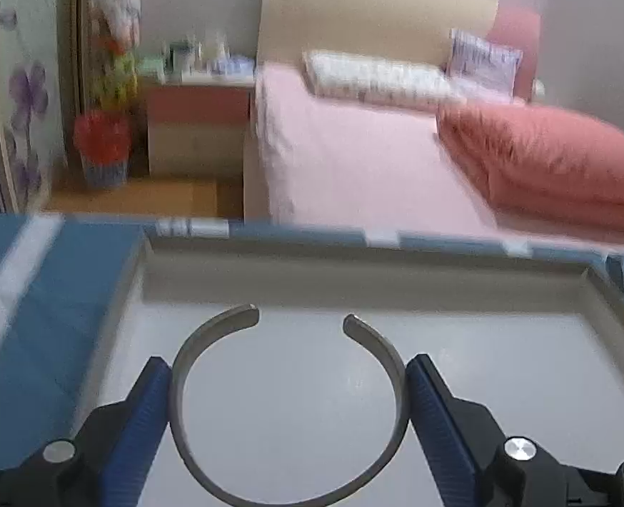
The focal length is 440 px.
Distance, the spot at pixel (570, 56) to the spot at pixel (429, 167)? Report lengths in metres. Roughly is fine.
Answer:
1.7
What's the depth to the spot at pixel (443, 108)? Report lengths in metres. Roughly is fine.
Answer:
1.6
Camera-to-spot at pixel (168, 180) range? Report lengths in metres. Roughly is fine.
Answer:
1.8
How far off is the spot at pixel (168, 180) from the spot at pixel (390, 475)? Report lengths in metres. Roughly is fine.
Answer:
1.8
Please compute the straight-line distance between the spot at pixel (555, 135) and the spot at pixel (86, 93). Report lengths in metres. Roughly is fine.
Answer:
2.0
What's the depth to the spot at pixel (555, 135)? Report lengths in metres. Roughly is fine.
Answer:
1.1
